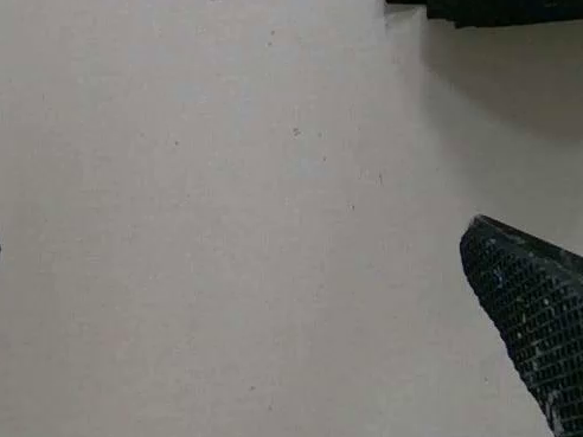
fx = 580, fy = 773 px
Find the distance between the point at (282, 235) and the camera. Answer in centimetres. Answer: 56.5cm
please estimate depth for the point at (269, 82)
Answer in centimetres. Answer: 52.7cm
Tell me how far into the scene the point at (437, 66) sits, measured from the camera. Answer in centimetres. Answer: 54.2cm
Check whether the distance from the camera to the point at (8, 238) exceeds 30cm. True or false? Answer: true
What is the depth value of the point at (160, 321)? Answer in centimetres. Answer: 57.2cm
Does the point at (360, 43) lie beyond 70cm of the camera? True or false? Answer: false
